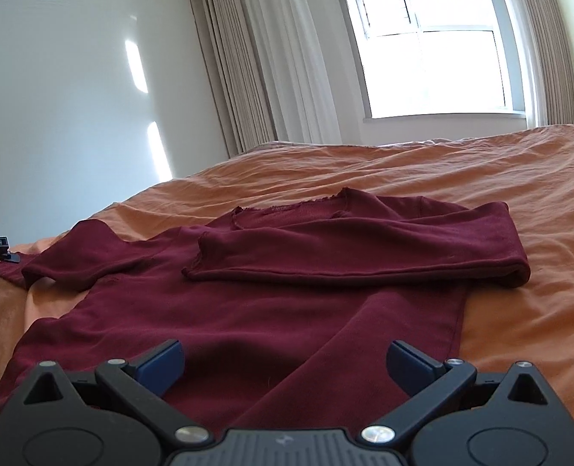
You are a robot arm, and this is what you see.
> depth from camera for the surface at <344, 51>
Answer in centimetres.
About 243.5 centimetres.
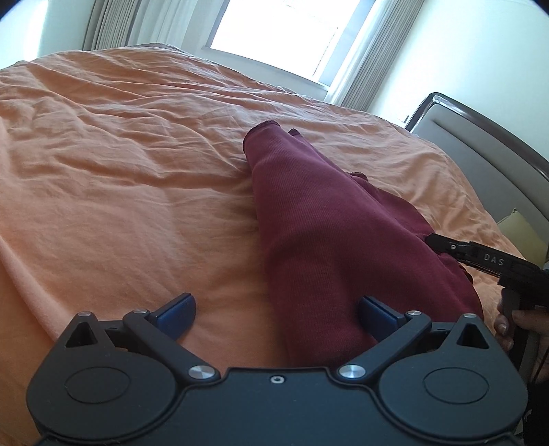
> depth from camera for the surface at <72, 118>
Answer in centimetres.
About 22.6 centimetres.
